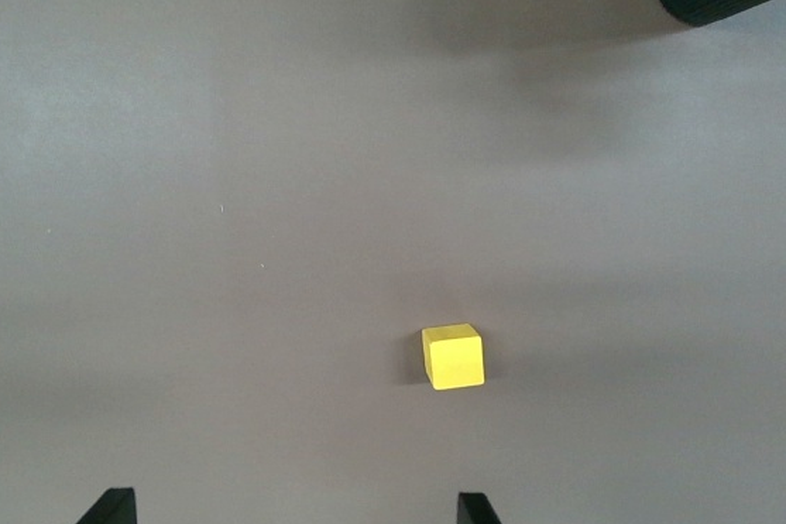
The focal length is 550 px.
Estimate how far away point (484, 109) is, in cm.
50.7
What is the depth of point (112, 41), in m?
0.492
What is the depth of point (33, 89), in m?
0.502
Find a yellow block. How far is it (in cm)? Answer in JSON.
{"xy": [452, 348], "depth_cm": 51.5}
